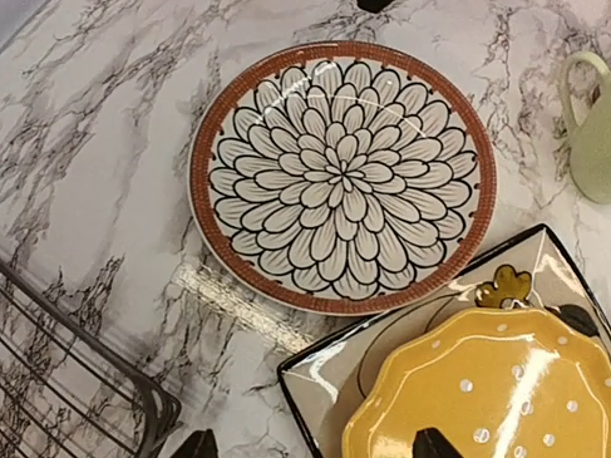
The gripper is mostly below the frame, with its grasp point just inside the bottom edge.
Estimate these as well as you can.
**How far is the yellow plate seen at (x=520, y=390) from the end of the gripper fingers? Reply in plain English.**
My estimate: 192 mm.

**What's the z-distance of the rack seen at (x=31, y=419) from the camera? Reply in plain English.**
Depth: 232 mm.

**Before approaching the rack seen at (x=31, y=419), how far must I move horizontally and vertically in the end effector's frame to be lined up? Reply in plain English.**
Go 197 mm left and 128 mm down.

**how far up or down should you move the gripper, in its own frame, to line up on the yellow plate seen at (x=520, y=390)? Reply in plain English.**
It's 96 mm down.

